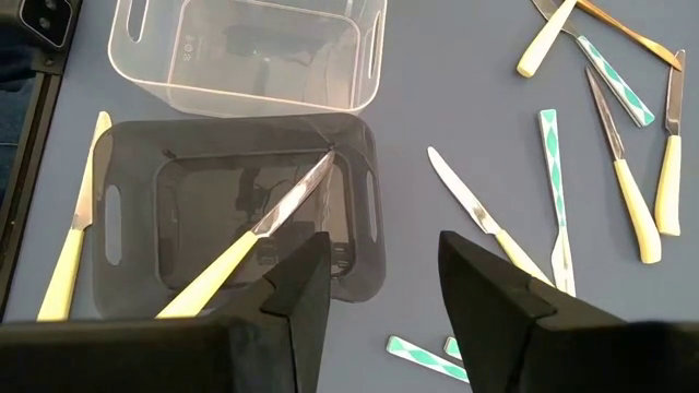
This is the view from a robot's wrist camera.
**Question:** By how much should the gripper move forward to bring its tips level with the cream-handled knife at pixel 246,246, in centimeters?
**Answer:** About 15.2 cm.

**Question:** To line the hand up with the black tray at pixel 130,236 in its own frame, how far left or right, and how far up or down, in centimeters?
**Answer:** Left: 19.9 cm, then down: 8.5 cm.

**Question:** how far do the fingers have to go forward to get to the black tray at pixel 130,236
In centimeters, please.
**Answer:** About 17.8 cm.

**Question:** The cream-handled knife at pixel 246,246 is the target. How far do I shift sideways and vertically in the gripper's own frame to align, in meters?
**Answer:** Left: 0.091 m, then down: 0.080 m.

